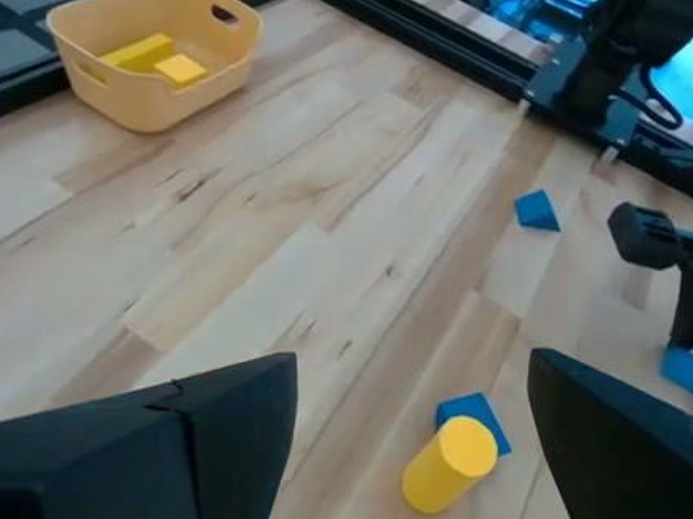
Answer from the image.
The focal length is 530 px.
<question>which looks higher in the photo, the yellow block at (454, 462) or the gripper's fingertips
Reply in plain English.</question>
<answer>In the photo, the gripper's fingertips appear higher than the yellow block at (454, 462).</answer>
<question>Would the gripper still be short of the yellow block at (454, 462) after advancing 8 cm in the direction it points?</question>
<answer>Yep</answer>
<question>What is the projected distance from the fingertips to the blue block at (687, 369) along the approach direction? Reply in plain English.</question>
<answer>I'd say 24.9 cm.</answer>
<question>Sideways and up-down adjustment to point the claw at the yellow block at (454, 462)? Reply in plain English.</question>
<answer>Approximately 3.2 cm right and 10.7 cm down.</answer>
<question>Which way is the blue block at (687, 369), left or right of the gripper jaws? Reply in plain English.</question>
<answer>The answer is right.</answer>
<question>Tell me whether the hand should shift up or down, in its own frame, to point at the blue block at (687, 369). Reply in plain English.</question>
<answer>Go down.</answer>
